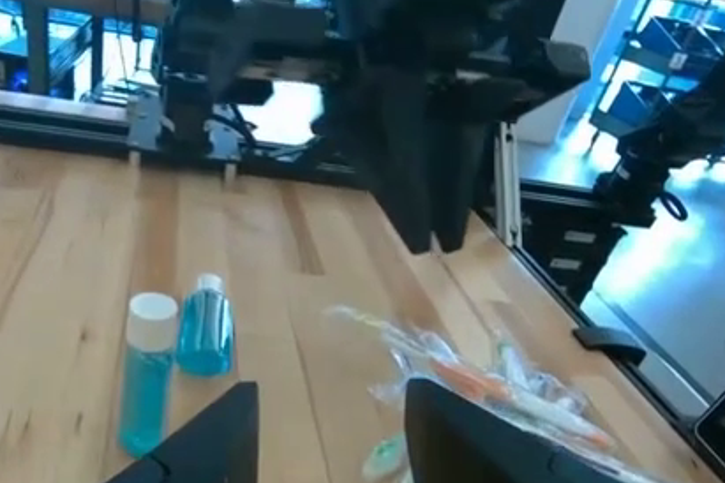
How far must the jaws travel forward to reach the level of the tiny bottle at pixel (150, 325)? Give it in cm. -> Close to 14.6 cm.
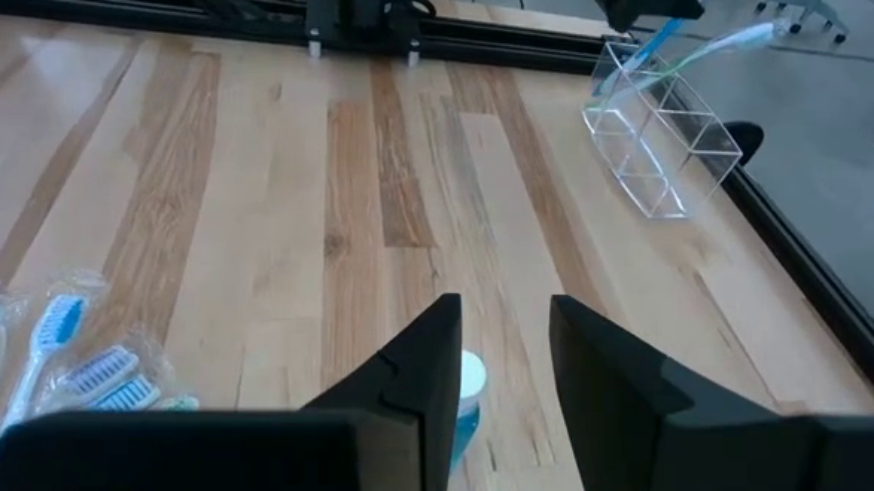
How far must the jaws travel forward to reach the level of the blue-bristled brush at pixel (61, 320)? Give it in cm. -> Close to 11.4 cm.
